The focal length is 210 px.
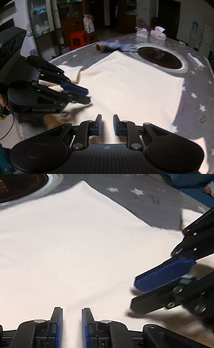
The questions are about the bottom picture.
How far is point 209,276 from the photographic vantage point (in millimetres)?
123

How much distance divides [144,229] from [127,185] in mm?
191

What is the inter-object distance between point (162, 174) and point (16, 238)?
3.690 ft

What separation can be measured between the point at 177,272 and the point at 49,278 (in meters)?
0.127

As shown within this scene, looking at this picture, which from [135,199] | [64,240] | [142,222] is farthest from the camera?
[135,199]

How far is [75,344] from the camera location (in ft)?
0.519

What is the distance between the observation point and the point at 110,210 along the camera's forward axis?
0.323 meters

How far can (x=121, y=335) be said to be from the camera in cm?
9.4

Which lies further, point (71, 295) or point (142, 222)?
point (142, 222)

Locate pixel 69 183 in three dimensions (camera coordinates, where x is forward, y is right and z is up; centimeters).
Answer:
(42.4, -7.8, 16.7)

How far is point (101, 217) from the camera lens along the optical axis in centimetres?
30.7

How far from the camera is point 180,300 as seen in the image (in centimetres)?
13.4

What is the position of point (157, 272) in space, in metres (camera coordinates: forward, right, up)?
(0.186, 0.046, -0.010)

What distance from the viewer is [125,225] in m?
0.295

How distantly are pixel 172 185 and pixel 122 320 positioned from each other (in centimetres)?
114.6

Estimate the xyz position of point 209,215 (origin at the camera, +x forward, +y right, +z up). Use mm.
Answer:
(167, 93, 40)

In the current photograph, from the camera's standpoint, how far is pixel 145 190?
0.421 meters

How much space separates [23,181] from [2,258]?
297mm

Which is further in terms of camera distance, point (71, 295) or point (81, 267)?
point (81, 267)

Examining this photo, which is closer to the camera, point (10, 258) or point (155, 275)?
point (155, 275)

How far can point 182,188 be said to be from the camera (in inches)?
48.18

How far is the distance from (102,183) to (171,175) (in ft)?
2.836

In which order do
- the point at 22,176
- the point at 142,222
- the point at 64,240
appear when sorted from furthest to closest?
the point at 22,176
the point at 142,222
the point at 64,240
